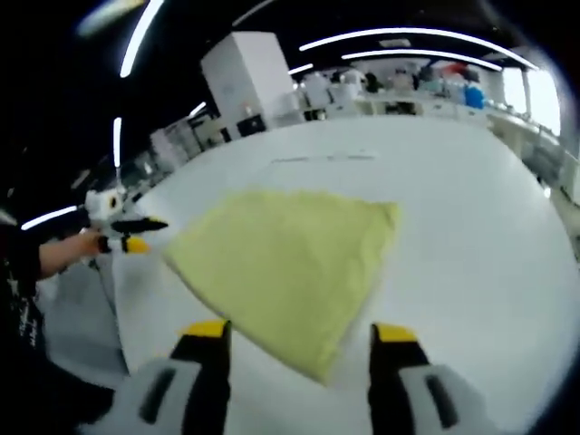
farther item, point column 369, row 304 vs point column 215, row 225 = point column 215, row 225
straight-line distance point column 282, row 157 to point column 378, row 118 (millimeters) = 530
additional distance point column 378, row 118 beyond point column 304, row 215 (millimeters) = 427
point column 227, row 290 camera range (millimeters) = 201
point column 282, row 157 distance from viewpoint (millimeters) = 535
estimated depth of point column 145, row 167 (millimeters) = 3956
